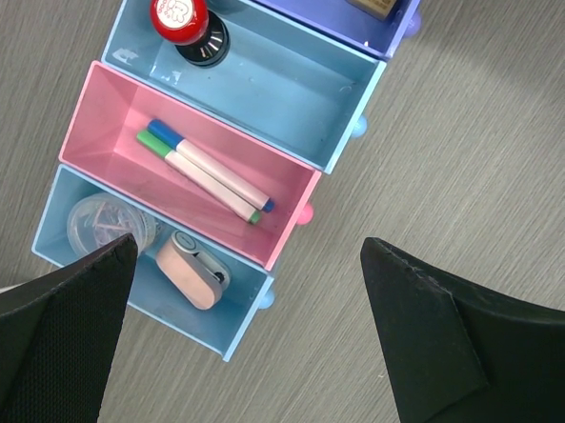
**Question:** How big is the sideways gap from the hand to the blue bin at (291, 85), and which way?
**Answer:** Right by 1.1in.

**Question:** Tell me whether the jaws would still fall short of the blue bin at (291, 85) once pushed 5in along their axis.
**Answer:** Yep.

